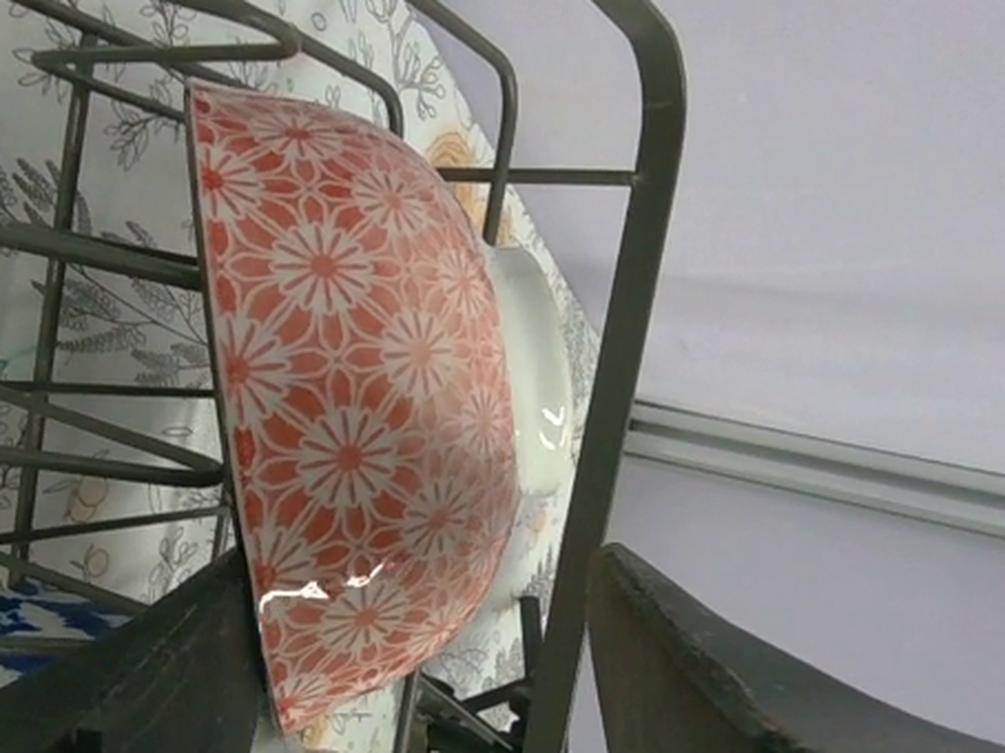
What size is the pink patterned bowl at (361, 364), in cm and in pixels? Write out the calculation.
Real size ≈ 8.2 cm
Edge pixels: (321, 106), (407, 671)
Size in the image = √((407 - 321)² + (671 - 106)²) = 572 px
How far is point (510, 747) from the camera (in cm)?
36.6
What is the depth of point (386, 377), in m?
0.12
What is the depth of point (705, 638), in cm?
9.8
